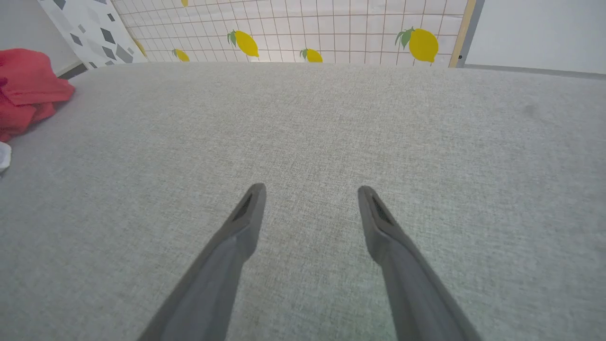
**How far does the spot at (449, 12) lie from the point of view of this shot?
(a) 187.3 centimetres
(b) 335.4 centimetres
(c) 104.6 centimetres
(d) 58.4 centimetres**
(d) 58.4 centimetres

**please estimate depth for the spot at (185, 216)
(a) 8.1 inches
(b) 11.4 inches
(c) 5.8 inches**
(c) 5.8 inches

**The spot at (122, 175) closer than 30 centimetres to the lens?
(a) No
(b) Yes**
(b) Yes

